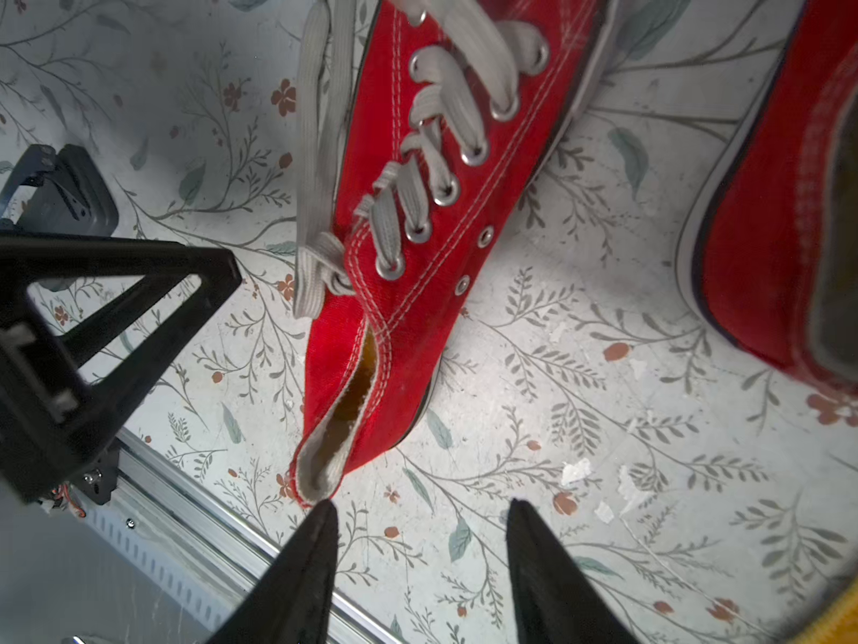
[request] The shoe at pixel (815, 258) within 20 cm of the fingers' ends?
[reply] Yes.
